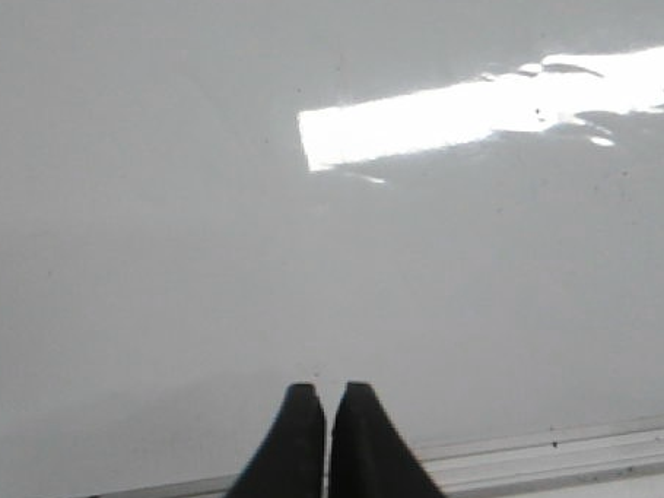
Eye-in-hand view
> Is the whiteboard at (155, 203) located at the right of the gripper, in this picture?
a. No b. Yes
a
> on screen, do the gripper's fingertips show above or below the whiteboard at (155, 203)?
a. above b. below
b
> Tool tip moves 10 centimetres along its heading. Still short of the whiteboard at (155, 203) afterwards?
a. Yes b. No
b
